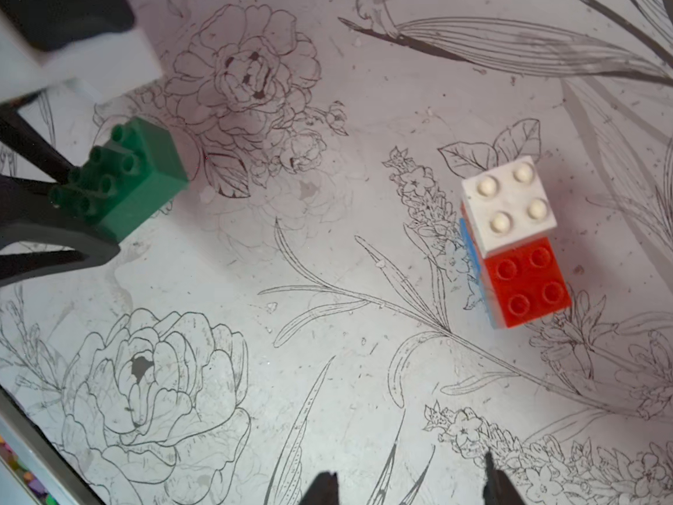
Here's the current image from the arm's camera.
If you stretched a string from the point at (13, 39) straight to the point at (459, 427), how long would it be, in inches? 9.3in
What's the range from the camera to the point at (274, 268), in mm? 270mm
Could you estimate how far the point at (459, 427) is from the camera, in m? 0.218m
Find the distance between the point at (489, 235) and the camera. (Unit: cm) 15.9cm
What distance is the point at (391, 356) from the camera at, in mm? 237mm
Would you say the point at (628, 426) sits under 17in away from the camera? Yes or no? yes
